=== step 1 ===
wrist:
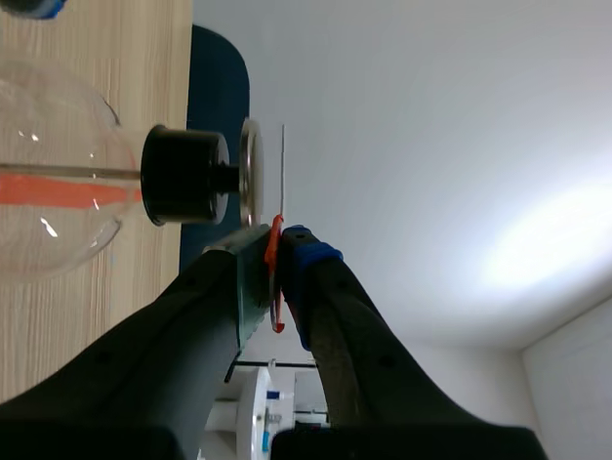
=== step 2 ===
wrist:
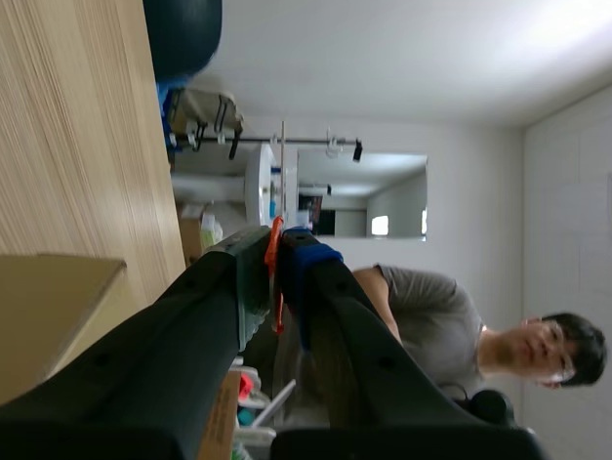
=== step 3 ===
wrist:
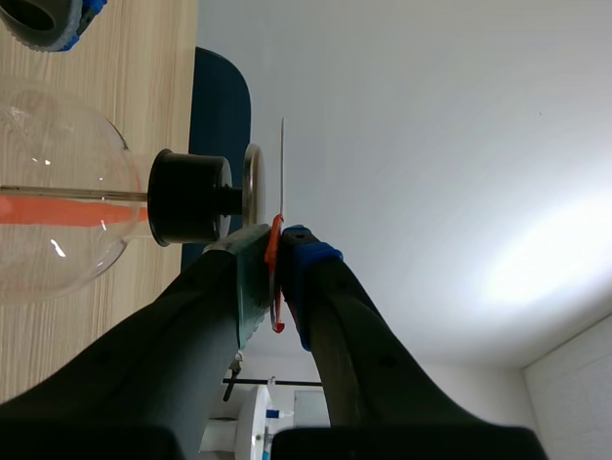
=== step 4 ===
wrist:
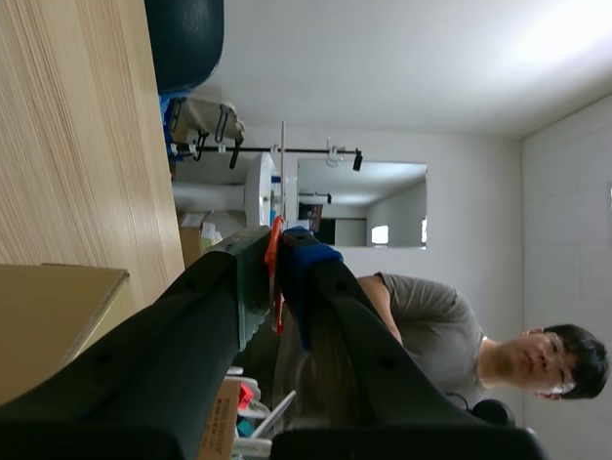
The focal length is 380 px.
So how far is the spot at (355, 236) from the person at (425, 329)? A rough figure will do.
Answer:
195cm
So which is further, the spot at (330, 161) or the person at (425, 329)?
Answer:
the spot at (330, 161)
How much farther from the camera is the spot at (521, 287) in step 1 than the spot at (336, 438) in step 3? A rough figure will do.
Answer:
192cm
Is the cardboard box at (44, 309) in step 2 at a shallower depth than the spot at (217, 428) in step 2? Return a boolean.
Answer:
true
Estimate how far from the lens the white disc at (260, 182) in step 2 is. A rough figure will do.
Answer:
226cm
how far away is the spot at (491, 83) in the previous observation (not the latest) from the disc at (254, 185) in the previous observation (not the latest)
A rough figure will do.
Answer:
115cm
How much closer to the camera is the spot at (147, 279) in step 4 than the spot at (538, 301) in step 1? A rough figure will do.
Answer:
162cm
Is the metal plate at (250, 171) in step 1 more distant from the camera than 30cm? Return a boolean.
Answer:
false
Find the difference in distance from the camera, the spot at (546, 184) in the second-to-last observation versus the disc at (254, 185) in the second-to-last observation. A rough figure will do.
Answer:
119cm
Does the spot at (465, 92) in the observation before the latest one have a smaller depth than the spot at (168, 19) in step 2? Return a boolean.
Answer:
false
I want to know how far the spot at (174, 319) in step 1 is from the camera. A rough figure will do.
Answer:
8cm
